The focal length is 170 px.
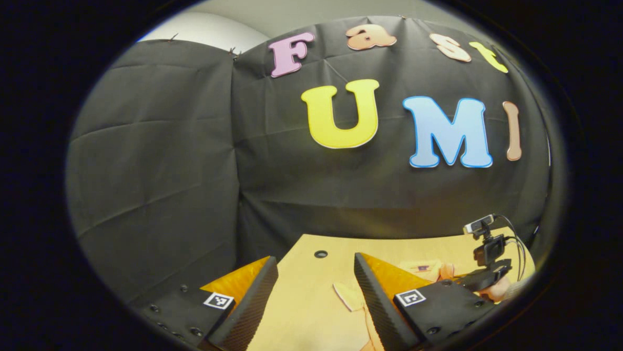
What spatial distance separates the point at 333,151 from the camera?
28.96 inches

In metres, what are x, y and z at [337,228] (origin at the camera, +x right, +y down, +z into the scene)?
(0.127, 0.289, 0.772)

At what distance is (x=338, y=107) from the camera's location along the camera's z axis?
2.333 ft

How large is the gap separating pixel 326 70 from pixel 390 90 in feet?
1.11

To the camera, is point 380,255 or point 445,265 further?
point 380,255

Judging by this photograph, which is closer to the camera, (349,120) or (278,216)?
(349,120)

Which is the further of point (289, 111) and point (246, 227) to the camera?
point (246, 227)

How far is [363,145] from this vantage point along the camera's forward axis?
688 millimetres

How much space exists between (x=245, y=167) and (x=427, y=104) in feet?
3.30

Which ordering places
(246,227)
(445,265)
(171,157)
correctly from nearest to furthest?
(445,265) < (171,157) < (246,227)

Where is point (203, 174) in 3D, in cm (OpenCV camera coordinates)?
(-56.2, -1.1, 74.9)

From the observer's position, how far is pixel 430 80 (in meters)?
0.51

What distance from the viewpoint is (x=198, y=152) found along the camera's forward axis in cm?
72.8

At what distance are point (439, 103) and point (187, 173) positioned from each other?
1.23 m

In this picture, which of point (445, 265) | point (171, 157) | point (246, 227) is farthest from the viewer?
point (246, 227)

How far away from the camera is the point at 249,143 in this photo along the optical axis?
2.956 feet

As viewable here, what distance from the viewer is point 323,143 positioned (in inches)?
29.33

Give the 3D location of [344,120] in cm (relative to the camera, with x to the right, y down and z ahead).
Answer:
(14.5, -28.1, 71.2)

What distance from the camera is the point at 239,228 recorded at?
92.7 cm

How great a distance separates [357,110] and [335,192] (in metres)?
0.44

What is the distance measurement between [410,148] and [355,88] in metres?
0.39

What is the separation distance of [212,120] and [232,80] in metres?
0.43

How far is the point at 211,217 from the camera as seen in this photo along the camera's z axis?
753 mm
